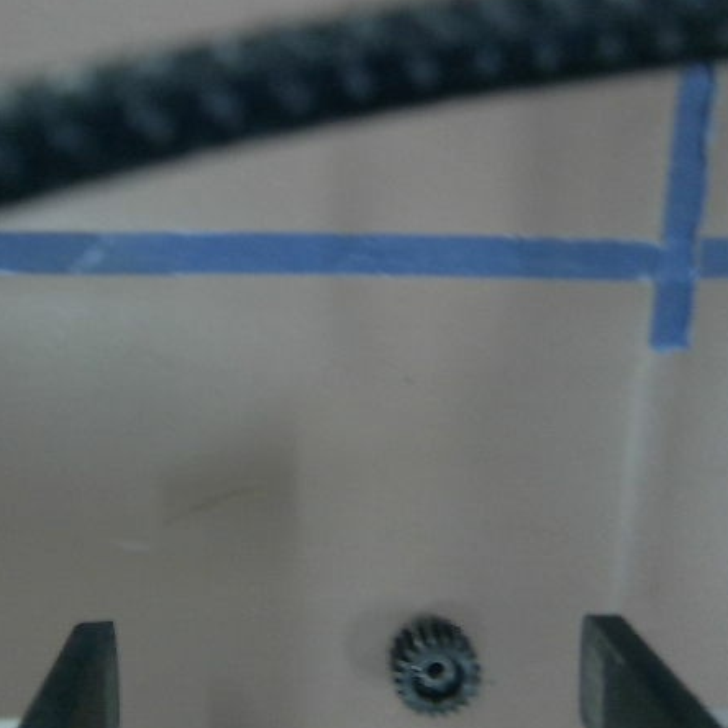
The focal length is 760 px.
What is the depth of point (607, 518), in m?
0.192
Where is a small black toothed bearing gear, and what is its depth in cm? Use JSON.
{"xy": [435, 666], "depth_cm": 19.4}
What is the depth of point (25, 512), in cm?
18.9
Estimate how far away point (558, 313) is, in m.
0.184
